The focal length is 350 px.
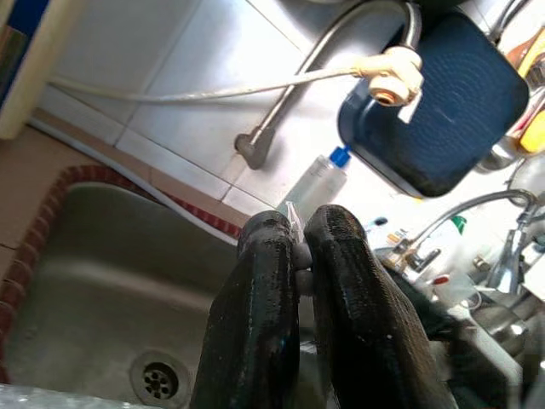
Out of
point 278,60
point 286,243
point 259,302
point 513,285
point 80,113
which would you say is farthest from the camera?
point 513,285

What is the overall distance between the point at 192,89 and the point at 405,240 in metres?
0.580

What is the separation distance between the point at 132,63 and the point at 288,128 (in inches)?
9.98

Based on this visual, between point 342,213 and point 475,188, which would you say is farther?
point 475,188

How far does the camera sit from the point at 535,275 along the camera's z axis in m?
0.778

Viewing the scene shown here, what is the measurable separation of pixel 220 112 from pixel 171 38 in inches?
4.68

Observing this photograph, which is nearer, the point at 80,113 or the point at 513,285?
the point at 80,113

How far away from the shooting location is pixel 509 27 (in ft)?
1.991

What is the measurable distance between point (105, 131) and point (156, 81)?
0.102 m

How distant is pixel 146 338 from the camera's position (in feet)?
1.547

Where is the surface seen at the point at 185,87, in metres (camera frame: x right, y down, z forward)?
(-0.128, -0.167, 0.488)

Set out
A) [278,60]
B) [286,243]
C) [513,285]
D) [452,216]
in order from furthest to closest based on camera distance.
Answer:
[452,216]
[513,285]
[278,60]
[286,243]

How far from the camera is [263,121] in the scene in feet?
1.752

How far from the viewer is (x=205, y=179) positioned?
57.3cm

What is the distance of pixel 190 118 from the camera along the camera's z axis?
20.22 inches

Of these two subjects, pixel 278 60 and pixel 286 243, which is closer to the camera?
pixel 286 243

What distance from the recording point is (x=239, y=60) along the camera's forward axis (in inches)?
19.49

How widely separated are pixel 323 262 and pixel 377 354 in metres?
0.025

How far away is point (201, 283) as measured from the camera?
0.561 meters

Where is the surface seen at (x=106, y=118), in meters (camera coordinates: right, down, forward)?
(-0.234, -0.119, 0.474)

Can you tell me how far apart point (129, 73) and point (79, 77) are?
0.060m

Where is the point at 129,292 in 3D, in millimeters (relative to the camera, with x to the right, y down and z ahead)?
(-213, 131, 501)

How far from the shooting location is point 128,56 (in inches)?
17.55
